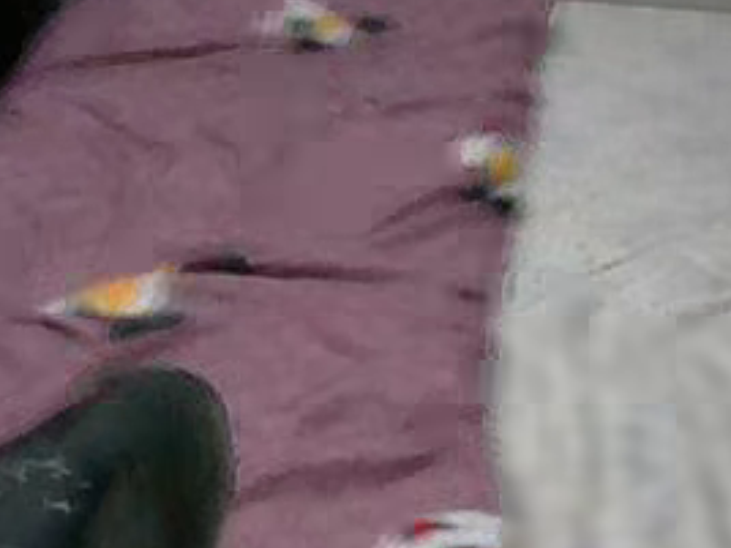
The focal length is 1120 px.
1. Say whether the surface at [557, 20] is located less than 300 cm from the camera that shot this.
yes
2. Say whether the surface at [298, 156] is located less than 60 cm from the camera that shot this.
no
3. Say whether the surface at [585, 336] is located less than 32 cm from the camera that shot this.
no
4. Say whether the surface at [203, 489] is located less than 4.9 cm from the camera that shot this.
no
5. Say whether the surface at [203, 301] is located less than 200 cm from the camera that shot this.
yes
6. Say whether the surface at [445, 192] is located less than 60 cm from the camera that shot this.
no
